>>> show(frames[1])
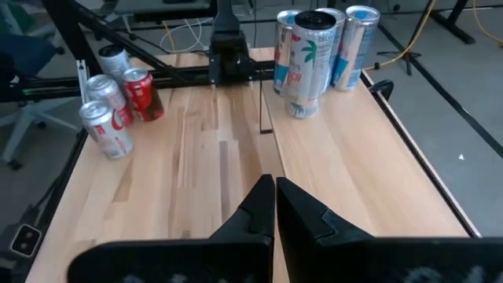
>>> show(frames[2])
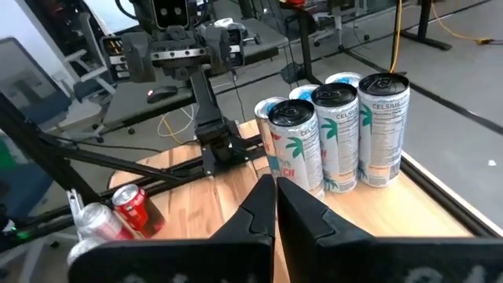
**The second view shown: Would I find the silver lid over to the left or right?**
left

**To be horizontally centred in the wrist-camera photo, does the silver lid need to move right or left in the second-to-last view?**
right

